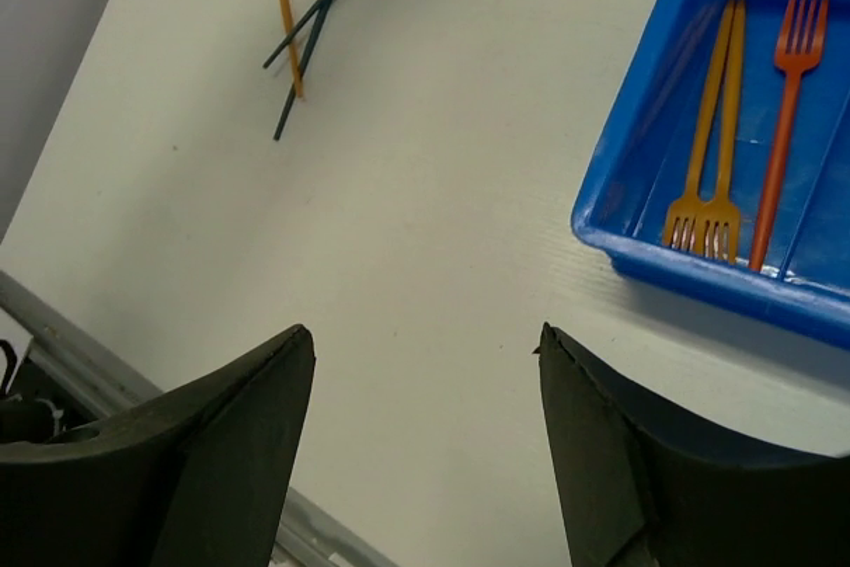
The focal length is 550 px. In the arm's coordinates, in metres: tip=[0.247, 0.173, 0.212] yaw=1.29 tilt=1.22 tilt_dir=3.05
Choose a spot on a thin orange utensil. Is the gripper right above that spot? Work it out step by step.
Thin orange utensil: at (803, 35)
Where the gripper would land: (590, 391)
Gap right in the image ≈ 0.134 m
Gap up in the image ≈ 0.189 m
Image right, in the arm's axes = (cos(yaw), sin(yaw)) = (cos(1.29), sin(1.29)) = (0.277, 0.961)
Image up, in the arm's axes = (-sin(yaw), cos(yaw)) = (-0.961, 0.277)
Move = gap right × image right + gap up × image up = 0.134 × (0.277, 0.961) + 0.189 × (-0.961, 0.277) = (-0.145, 0.181) m
Goal = tip + move = (0.247, 0.173) + (-0.145, 0.181) = (0.102, 0.354) m
Distance to move = √((-0.145)² + 0.181²) = 0.232 m
Lined up (within 0.02 m)? 0.232 ≥ 0.02, so no
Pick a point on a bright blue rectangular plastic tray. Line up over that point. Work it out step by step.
Bright blue rectangular plastic tray: at (836, 218)
Where the gripper would land: (590, 391)
Gap right in the image ≈ 0.134 m
Gap up in the image ≈ 0.084 m
Image right, in the arm's axes = (cos(yaw), sin(yaw)) = (cos(1.29), sin(1.29)) = (0.277, 0.961)
Image up, in the arm's axes = (-sin(yaw), cos(yaw)) = (-0.961, 0.277)
Move = gap right × image right + gap up × image up = 0.134 × (0.277, 0.961) + 0.084 × (-0.961, 0.277) = (-0.044, 0.152) m
Goal = tip + move = (0.247, 0.173) + (-0.044, 0.152) = (0.203, 0.325) m
Distance to move = √((-0.044)² + 0.152²) = 0.158 m
Lined up before the move (within 0.02 m)? 0.158 ≥ 0.02, so no
